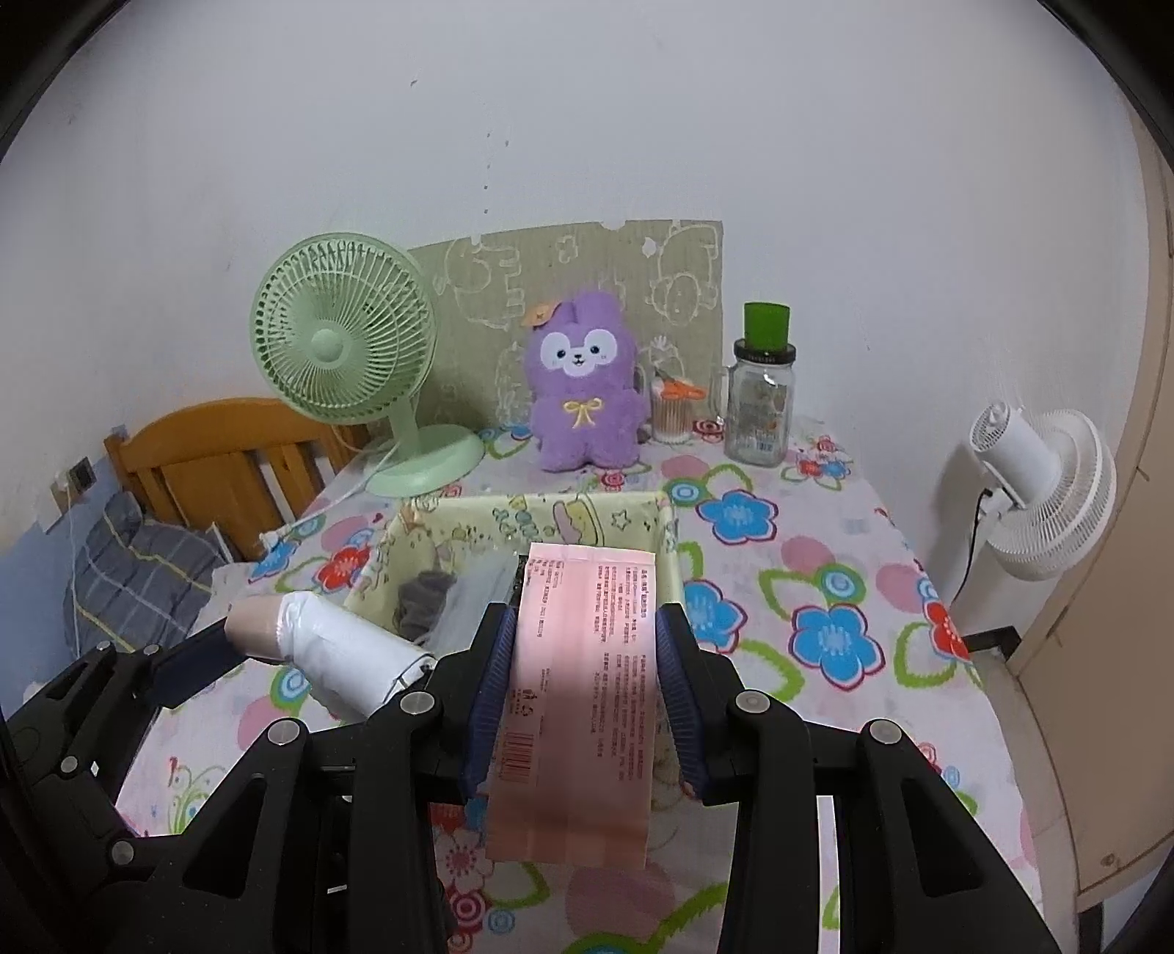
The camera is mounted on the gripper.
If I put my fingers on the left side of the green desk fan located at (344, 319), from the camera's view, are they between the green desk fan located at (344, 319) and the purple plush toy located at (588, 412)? No.
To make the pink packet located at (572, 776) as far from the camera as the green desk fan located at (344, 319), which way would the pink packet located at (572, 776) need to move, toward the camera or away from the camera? Away from the camera.
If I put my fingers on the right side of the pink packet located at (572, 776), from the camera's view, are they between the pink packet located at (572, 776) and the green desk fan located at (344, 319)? No.
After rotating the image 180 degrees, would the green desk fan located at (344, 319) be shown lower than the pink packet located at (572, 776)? Yes.
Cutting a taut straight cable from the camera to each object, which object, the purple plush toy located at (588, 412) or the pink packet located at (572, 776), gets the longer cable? The purple plush toy.
